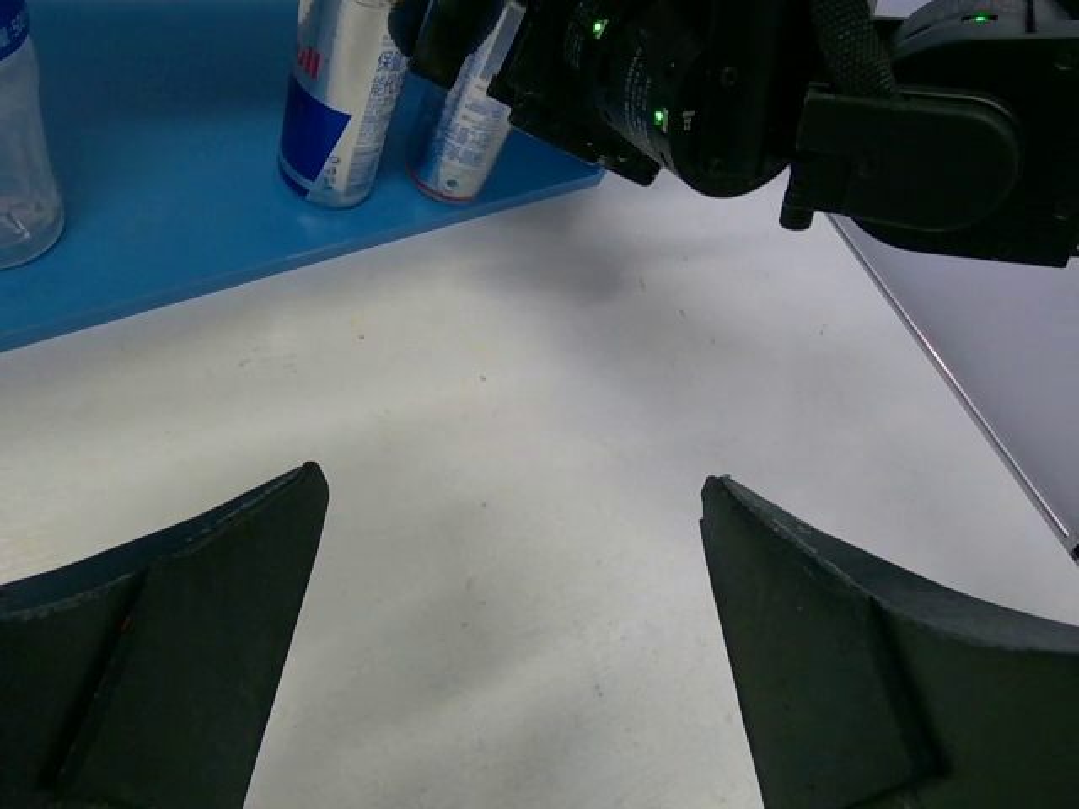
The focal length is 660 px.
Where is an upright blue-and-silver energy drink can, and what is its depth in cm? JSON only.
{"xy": [346, 86], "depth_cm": 30.9}
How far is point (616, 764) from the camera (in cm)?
29.6
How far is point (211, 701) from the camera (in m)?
0.10
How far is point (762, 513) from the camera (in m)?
0.12
